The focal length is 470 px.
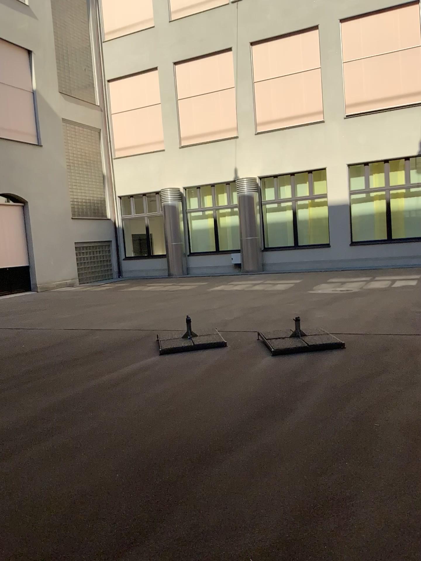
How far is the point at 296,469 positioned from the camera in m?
2.88

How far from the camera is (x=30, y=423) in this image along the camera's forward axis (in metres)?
3.98

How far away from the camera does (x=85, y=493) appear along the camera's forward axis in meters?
2.82

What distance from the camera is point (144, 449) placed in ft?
10.9

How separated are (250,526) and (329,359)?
280cm

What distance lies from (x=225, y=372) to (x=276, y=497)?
227cm

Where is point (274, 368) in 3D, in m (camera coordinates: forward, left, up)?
(4.84, -0.65, -0.92)

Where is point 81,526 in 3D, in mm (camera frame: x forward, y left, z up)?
(2508, 697, -1322)

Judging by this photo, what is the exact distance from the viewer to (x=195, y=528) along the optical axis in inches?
94.4

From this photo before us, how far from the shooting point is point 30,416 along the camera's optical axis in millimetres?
4125

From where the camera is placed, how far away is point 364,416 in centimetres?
354

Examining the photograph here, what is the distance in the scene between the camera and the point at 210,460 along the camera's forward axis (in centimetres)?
309

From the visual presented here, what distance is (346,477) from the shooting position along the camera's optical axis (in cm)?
272

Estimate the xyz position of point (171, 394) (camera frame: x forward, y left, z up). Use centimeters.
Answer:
(438, 38, -108)

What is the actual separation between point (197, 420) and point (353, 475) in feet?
4.52
